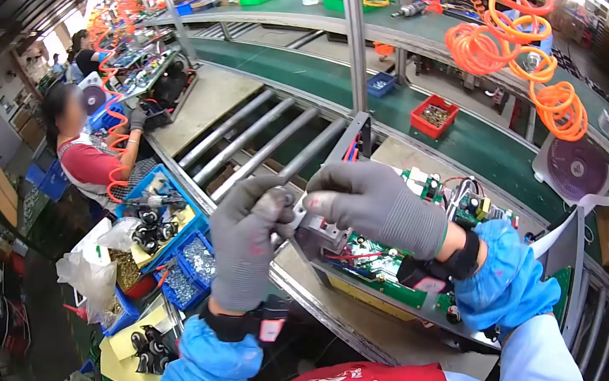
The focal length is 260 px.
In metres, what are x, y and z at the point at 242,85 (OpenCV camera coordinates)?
(-0.346, -0.584, 1.338)

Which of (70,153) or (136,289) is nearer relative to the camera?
(136,289)

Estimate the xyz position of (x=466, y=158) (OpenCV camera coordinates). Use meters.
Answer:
(0.602, -0.118, 0.826)

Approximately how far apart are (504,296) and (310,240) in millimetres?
320

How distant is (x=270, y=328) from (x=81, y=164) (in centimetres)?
110.2

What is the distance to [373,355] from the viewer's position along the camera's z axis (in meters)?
0.543

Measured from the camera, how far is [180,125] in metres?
1.228

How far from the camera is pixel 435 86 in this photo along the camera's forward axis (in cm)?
107.5

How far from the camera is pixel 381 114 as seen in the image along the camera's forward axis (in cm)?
103.4

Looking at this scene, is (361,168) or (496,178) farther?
(496,178)

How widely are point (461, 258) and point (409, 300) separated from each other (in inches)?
7.74

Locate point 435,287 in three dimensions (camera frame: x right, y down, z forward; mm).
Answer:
(149, 110, 254)

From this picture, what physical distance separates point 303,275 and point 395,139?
590 millimetres

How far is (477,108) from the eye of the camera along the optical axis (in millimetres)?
978

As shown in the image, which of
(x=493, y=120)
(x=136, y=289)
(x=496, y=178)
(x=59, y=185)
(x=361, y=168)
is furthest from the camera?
(x=59, y=185)

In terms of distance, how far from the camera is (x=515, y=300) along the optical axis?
0.177m

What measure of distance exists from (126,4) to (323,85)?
104.86 inches

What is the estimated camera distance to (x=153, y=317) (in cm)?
64.8

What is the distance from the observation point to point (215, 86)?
1406 mm

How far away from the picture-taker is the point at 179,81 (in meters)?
1.318

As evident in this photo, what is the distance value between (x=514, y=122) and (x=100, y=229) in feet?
10.029

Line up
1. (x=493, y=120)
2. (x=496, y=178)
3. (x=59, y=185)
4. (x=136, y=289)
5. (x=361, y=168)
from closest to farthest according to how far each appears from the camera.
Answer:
(x=361, y=168) → (x=136, y=289) → (x=496, y=178) → (x=493, y=120) → (x=59, y=185)

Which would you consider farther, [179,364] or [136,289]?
[136,289]
